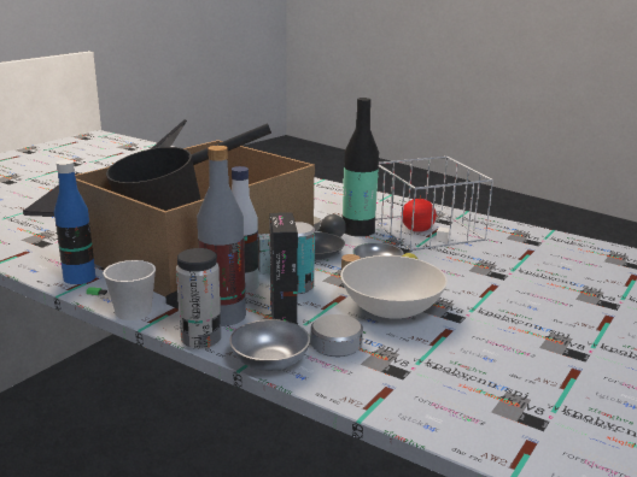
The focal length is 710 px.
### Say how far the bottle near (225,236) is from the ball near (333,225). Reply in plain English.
Close to 1.4 feet.

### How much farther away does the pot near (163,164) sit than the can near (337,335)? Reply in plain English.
It's 1.3 feet farther away.

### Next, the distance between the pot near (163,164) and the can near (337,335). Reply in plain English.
Somewhere around 2.0 feet.

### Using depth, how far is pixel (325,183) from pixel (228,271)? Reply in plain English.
Roughly 2.7 feet in a straight line.

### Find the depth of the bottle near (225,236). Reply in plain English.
Around 3.7 feet.

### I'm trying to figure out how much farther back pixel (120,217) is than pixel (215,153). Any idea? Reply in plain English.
It's 0.7 feet deeper.

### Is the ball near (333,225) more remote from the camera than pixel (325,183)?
nope

